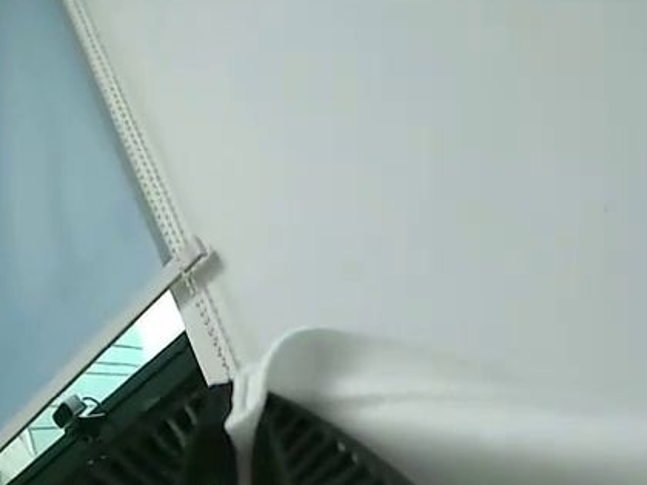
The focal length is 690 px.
- From the camera's point of view, which is nearer: the spot at [438, 301] or the spot at [62, 422]? Answer in a sentence.
- The spot at [438, 301] is closer.
- From the camera's point of view, which is nearer: the spot at [57, 341] or the spot at [467, 100]? Answer in a sentence.
- The spot at [467, 100] is closer.
- From the camera's point of view, which is nearer: the spot at [512, 123] or the spot at [114, 240]? Answer in a sentence.
- The spot at [512, 123] is closer.
- Estimate how far from the lens the spot at [504, 16] is. Tell me briefly.
- About 59.5 centimeters.
- Measure how far the spot at [438, 301] and the spot at [57, 341] are from each other. Tell me briefly.
- 57.4 centimeters
